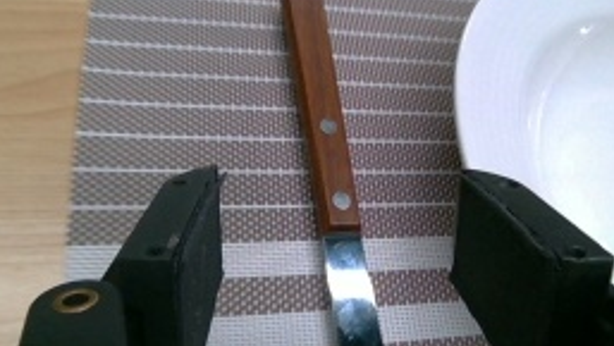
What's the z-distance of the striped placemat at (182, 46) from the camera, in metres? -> 0.195
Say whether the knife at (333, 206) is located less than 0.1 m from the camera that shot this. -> No
